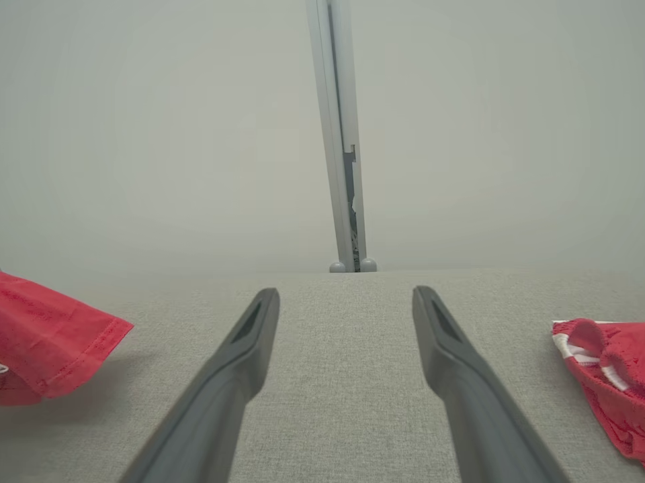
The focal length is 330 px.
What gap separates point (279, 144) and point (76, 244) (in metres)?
0.621

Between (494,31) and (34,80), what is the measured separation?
91.5 centimetres

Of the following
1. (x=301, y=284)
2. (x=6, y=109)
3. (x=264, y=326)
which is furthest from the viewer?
(x=6, y=109)

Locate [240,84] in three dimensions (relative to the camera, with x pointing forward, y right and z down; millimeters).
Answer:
(676, -158, -303)

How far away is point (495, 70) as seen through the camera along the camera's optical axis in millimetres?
598

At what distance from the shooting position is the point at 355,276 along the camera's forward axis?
484mm

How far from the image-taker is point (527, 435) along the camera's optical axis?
0.054 m

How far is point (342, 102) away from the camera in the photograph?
0.669m

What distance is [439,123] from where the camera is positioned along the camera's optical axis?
2.132 feet

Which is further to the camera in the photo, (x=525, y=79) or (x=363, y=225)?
(x=363, y=225)

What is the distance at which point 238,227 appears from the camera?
803 millimetres

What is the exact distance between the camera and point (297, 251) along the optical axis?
0.806 m

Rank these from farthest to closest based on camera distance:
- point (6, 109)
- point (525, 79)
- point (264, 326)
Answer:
point (6, 109)
point (525, 79)
point (264, 326)

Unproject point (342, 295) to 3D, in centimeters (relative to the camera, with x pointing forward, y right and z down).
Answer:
(42.2, 2.6, 7.0)

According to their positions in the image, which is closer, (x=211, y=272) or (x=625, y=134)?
(x=625, y=134)

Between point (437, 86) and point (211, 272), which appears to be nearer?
point (437, 86)

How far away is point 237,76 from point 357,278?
47.1 centimetres

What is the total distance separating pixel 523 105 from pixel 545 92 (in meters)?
0.040

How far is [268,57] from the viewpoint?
0.649m

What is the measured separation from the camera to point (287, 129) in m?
0.698

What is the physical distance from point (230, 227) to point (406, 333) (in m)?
0.578

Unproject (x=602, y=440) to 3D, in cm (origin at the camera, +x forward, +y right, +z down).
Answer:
(20.1, 19.2, 13.7)

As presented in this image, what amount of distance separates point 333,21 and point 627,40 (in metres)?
0.507
